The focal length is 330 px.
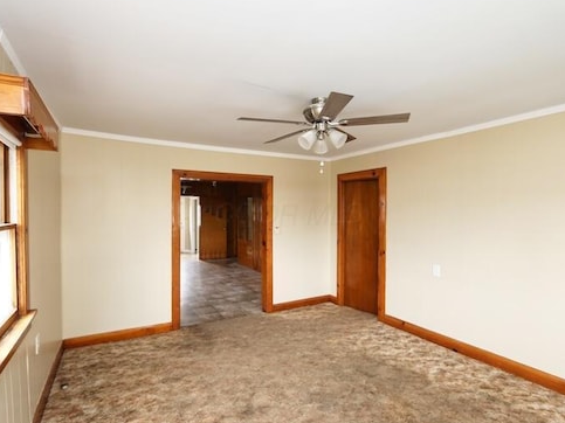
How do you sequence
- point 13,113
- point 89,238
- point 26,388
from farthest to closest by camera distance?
point 89,238
point 26,388
point 13,113

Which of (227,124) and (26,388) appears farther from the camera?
(227,124)

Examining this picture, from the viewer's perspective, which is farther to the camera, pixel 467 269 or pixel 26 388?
pixel 467 269

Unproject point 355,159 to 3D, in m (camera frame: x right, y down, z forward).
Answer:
(1.11, -0.79, 4.99)

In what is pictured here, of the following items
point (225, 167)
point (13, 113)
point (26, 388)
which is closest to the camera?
point (13, 113)

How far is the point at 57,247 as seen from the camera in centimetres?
336

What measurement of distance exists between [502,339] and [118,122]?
4.36 metres

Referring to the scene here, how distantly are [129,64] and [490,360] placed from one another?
13.2ft

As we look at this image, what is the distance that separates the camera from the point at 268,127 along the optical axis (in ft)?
11.4

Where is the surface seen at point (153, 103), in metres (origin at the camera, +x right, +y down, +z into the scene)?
(-1.06, -0.90, 2.76)

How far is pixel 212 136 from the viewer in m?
3.87

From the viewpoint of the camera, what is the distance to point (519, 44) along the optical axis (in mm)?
1753

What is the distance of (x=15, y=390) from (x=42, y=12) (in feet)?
6.47

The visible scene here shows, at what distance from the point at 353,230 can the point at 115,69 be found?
12.8 feet

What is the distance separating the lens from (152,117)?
10.4 feet

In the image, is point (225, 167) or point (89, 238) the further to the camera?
point (225, 167)

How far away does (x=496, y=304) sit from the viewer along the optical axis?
10.6ft

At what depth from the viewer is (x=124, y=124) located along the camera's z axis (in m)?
3.43

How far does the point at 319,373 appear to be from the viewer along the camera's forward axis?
307 cm

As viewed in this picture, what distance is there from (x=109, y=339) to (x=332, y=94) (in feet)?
12.0

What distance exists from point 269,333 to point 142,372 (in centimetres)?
151

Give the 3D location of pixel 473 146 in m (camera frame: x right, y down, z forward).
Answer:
(2.01, -0.68, 3.43)

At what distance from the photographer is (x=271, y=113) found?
117 inches
